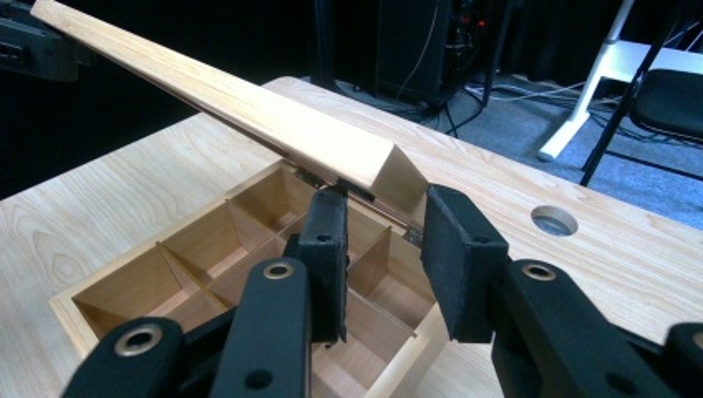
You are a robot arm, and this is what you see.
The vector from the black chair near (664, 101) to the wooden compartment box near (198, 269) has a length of 120.9 cm.
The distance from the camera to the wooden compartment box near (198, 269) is 34.6 cm.
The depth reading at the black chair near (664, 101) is 96.1 cm.
